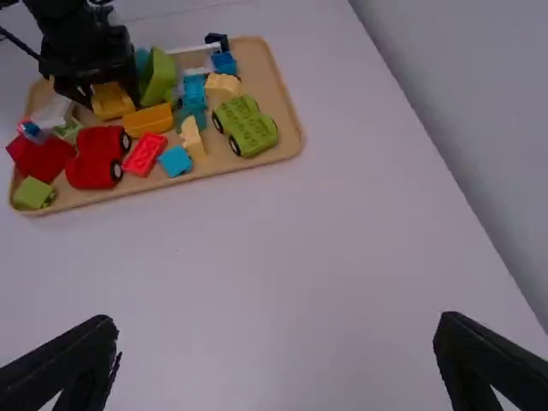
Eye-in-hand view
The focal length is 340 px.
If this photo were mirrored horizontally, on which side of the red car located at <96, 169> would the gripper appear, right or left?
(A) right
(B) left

(B) left

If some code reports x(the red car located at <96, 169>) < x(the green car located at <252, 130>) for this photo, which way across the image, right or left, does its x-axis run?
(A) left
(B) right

(B) right

